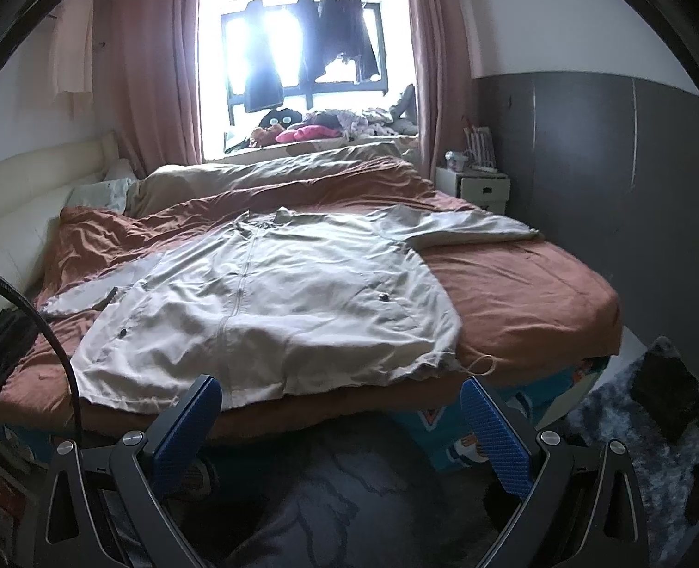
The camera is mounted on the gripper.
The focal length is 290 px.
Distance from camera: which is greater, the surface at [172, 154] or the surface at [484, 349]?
the surface at [172, 154]
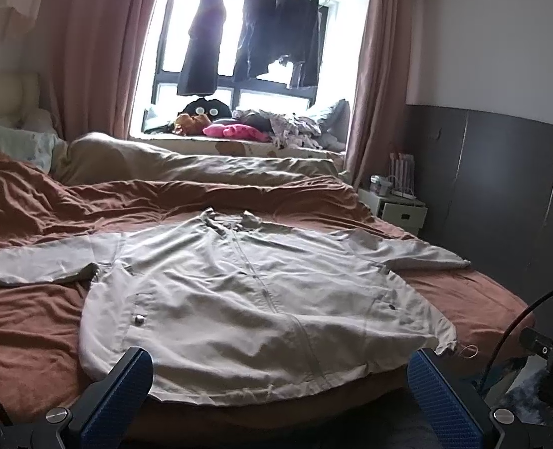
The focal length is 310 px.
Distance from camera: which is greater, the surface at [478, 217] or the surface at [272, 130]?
the surface at [272, 130]
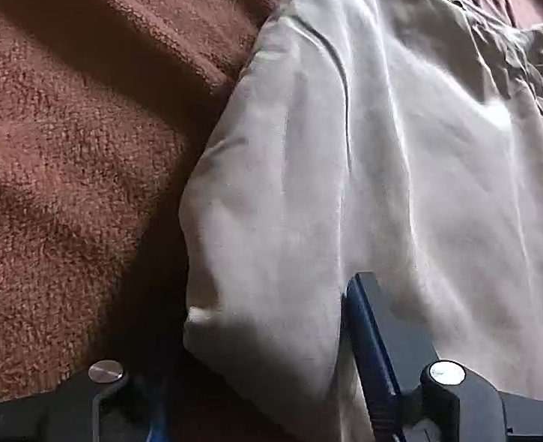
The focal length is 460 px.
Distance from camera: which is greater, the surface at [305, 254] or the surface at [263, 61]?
the surface at [263, 61]
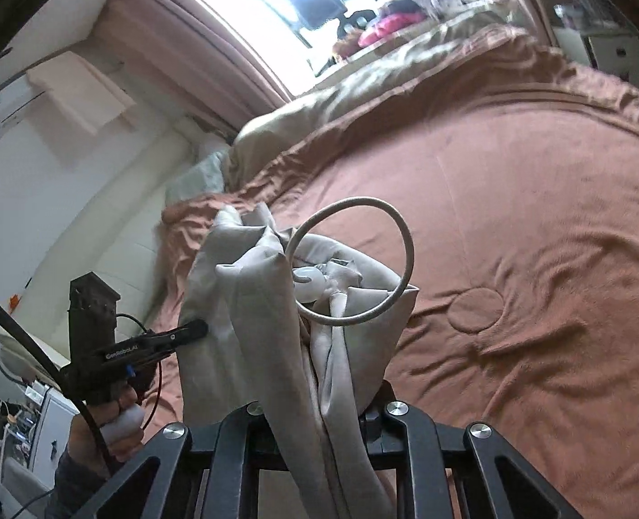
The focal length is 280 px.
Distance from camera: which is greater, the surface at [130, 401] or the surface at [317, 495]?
the surface at [130, 401]
